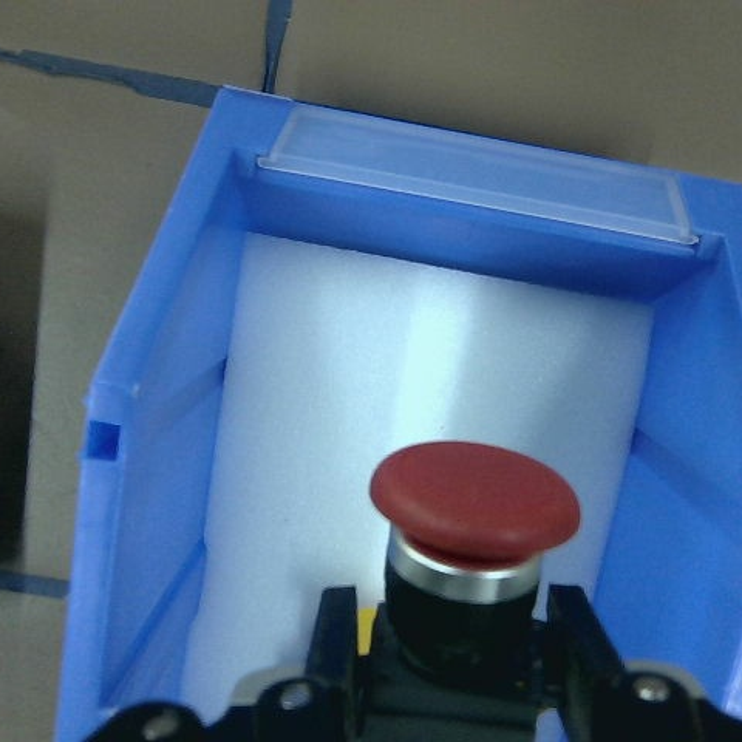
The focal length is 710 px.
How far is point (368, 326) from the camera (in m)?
0.313
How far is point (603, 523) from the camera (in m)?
0.329
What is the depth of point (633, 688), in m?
0.112
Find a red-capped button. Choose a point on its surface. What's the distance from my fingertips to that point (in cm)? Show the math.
Where the fingertips would meet: pixel (453, 635), depth ≈ 16.0 cm
Red-capped button: pixel (479, 506), depth ≈ 14.0 cm
Forward = object depth - fingertip depth = 14.0 - 16.0 = -2.0 cm
Right of the fingertips ≈ 0.4 cm
Down from the fingertips ≈ -3.3 cm
Distance = √(forward² + right² + down²) = √((-2.0)² + 0.4² + (-3.3)²) = 3.9 cm
